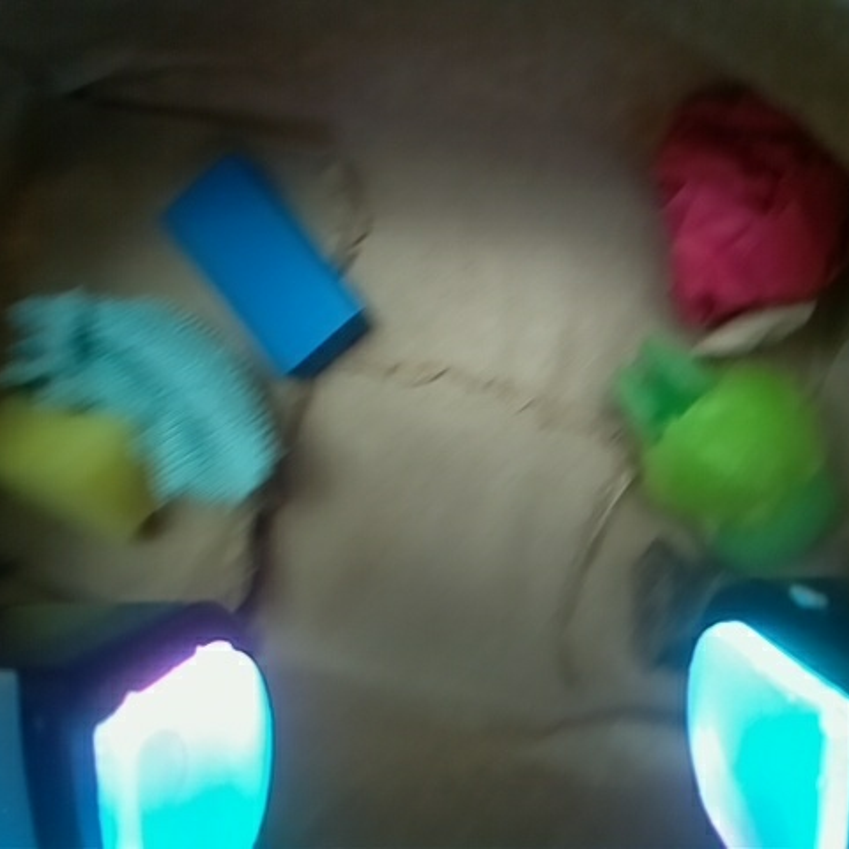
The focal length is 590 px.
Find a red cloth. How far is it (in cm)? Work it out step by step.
Pixel: (759, 207)
Endpoints: (746, 94), (774, 304)
Size in the image = √((774 − 746)² + (304 − 94)²) = 212 px
True size ≈ 5.4 cm
Depth = focal length × true size ÷ size in the image = 590 × 5.4 ÷ 212 = 15.0 cm
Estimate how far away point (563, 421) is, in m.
0.19
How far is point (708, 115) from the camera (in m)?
0.14
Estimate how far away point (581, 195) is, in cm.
18.0
